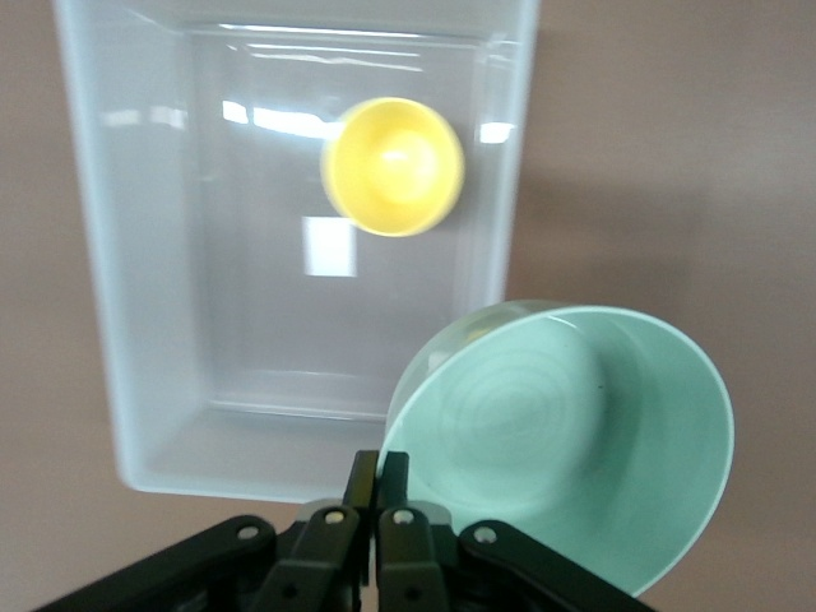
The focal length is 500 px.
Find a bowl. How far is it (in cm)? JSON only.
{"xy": [561, 435], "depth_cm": 19.2}
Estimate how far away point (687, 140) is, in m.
0.348
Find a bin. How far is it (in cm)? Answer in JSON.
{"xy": [142, 320], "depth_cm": 33.8}
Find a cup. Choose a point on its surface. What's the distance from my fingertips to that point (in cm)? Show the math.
Where the fingertips would meet: at (381, 498), depth: about 16.4 cm
Cup: at (392, 167), depth: about 33.9 cm
Forward = object depth - fingertip depth = 33.9 - 16.4 = 17.5 cm
Right of the fingertips: about -0.3 cm
Down from the fingertips: about -16.1 cm
Total distance = sqrt(forward^2 + right^2 + down^2) = sqrt(17.5^2 + (-0.3)^2 + (-16.1)^2) = 23.8 cm
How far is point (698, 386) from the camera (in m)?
0.151
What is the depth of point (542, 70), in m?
0.340
